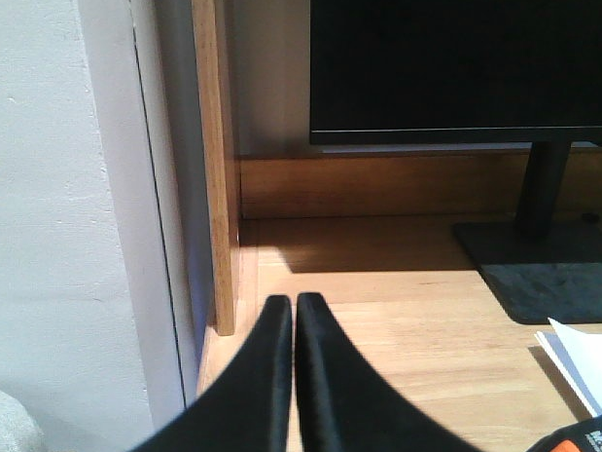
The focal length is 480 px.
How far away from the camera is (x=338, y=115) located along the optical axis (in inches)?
15.61

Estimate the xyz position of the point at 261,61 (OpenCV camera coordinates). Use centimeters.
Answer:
(-4.7, -19.1, 56.1)

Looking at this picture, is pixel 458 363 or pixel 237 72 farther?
pixel 237 72

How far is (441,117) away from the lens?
403mm

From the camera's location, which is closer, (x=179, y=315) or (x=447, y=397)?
(x=447, y=397)

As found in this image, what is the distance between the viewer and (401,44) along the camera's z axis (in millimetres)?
376

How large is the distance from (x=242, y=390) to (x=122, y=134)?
0.35m

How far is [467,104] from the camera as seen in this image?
1.310 ft

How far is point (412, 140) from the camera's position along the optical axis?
409 millimetres

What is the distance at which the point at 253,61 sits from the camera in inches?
22.07

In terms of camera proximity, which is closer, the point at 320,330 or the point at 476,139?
the point at 320,330

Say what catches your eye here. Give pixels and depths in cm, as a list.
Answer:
- paper (586, 356): 38.1 cm
- raised side panel (212, 161): 34.9 cm

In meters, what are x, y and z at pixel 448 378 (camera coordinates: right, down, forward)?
(0.114, 0.117, 0.385)

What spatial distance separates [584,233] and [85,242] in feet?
1.76

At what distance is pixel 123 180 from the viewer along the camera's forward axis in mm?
388

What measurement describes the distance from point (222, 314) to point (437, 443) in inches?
14.45

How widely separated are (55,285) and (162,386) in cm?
15.9

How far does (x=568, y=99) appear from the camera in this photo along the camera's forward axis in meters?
0.40
